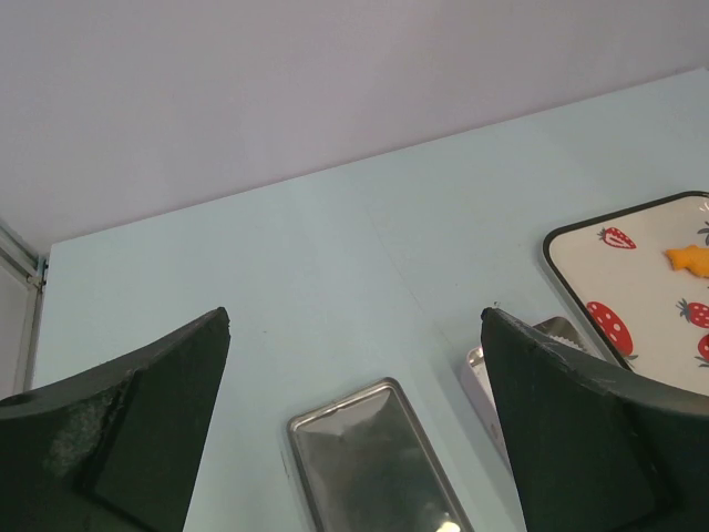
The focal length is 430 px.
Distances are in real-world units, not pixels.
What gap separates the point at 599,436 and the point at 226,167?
0.575 meters

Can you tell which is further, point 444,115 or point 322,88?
point 444,115

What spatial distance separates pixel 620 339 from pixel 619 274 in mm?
90

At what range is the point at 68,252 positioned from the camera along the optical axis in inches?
22.30

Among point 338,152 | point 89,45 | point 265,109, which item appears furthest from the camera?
point 338,152

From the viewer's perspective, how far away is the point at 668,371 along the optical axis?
16.83 inches

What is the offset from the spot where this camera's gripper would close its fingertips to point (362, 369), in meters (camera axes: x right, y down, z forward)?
(0.006, 0.087, 0.302)

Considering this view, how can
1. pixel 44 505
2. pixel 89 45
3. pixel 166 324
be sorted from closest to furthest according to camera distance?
pixel 44 505
pixel 89 45
pixel 166 324

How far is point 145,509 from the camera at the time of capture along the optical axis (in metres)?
0.092

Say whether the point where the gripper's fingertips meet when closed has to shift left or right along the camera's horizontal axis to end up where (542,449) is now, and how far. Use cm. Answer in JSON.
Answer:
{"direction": "right", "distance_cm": 4.5}

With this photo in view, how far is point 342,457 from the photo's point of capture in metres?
0.399

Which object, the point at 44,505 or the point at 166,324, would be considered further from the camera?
the point at 166,324

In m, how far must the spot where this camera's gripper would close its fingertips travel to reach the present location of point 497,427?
0.295

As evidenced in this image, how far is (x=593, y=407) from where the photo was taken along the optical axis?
79 mm

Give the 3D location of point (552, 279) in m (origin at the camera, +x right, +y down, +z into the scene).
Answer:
(0.227, 0.012, 0.505)

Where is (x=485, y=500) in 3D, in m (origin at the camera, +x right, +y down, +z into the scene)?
(0.110, 0.200, 0.372)

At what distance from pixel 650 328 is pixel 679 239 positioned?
147 millimetres

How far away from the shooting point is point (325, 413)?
0.423m

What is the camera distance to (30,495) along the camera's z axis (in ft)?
0.203

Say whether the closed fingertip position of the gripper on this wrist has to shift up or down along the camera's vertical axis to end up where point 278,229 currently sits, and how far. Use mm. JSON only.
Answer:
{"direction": "up", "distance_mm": 70}

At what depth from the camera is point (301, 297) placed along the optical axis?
1.668 feet

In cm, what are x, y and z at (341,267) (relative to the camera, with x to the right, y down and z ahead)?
(-2.0, -0.2, 53.2)

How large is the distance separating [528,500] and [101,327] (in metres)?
0.515

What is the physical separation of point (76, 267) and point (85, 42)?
273 millimetres

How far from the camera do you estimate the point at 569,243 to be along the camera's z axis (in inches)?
20.94

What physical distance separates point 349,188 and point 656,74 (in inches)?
22.41
